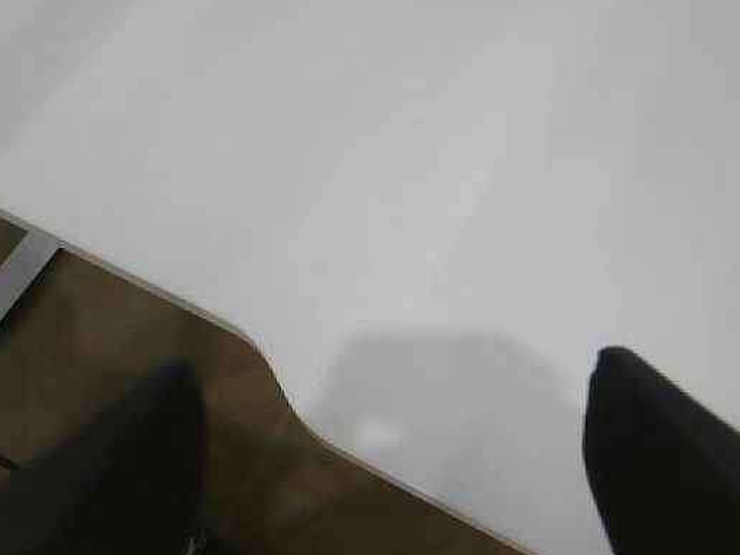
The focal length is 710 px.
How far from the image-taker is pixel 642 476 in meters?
0.096

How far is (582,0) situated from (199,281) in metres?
0.225

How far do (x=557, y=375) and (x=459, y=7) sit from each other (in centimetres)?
18.7

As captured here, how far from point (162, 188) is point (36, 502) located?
9.70 inches

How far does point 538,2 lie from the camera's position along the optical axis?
0.340m

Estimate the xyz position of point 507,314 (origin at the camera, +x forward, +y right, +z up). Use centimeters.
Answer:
(27.8, 5.4, -1.5)

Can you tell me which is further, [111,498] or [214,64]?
[214,64]

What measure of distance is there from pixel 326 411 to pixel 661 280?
0.142 meters

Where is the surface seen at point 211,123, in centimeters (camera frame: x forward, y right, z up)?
(32.3, -7.2, 7.0)

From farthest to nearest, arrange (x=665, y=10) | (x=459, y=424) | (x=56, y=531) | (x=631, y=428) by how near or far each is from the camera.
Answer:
(x=665, y=10)
(x=459, y=424)
(x=631, y=428)
(x=56, y=531)

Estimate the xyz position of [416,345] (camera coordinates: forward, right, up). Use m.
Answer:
(0.276, 0.018, -0.026)

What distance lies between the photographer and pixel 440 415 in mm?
265

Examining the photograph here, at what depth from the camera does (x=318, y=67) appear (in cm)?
33.2

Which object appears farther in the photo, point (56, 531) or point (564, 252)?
point (564, 252)

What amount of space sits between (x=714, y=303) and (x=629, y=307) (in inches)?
1.31

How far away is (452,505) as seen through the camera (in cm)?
25.3

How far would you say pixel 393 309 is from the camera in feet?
0.927

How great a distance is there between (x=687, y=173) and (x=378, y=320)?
5.79 inches

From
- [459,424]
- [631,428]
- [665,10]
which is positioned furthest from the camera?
[665,10]

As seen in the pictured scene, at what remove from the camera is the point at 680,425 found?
9.0 centimetres

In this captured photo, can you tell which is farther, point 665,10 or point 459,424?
point 665,10

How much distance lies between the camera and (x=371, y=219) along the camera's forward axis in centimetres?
29.9

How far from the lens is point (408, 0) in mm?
345
